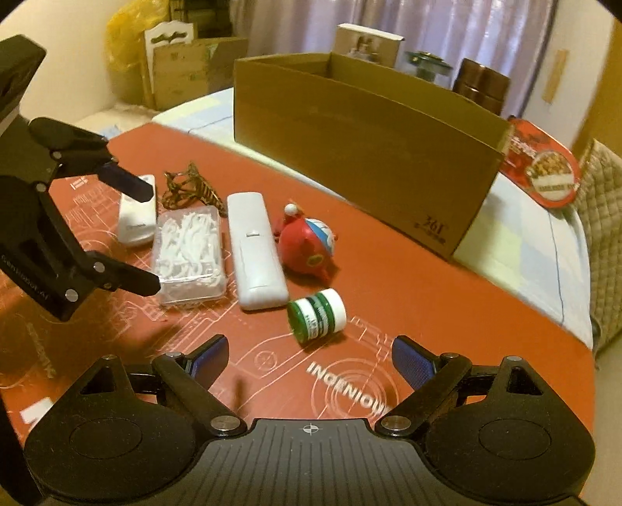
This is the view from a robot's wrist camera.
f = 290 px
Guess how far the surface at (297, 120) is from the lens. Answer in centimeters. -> The surface at (297, 120) sits about 29.5 cm away.
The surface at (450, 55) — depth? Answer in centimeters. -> The depth is 95.8 cm.
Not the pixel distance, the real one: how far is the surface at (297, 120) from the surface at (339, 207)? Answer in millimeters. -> 111 mm or so.
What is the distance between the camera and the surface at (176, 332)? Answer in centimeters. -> Depth: 19.2 cm.
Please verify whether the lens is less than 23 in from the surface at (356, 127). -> yes
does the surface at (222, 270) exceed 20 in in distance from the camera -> no
